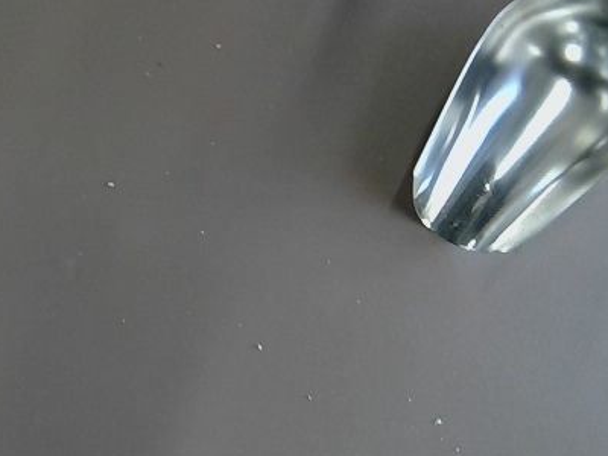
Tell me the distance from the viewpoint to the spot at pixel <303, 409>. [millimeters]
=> 374
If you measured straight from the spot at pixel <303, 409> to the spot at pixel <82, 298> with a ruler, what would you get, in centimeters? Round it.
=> 13
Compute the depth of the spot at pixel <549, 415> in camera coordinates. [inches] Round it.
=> 15
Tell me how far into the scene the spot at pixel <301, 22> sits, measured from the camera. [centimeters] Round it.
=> 39
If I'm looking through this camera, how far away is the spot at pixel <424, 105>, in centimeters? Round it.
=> 39
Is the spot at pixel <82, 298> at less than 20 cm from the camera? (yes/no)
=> No
